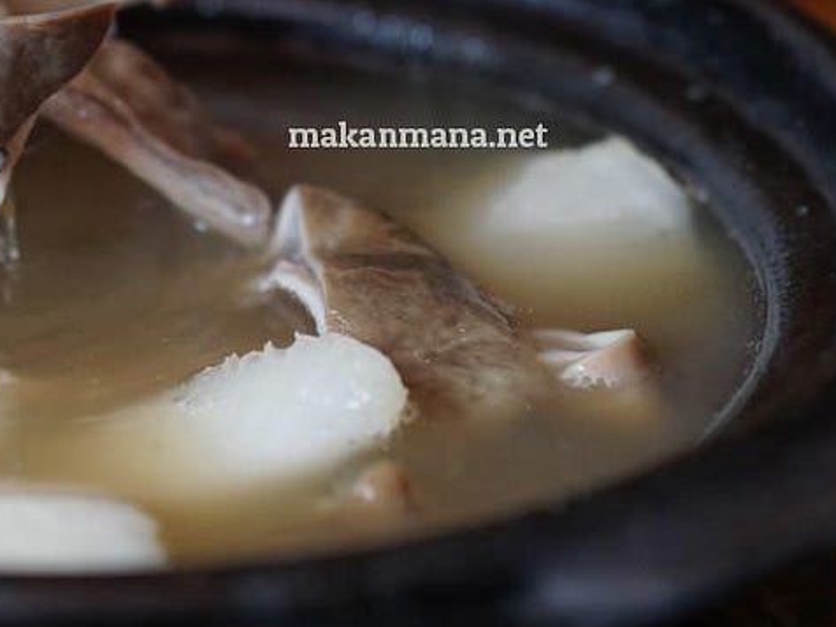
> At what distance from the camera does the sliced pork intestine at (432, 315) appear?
Approx. 0.354 m
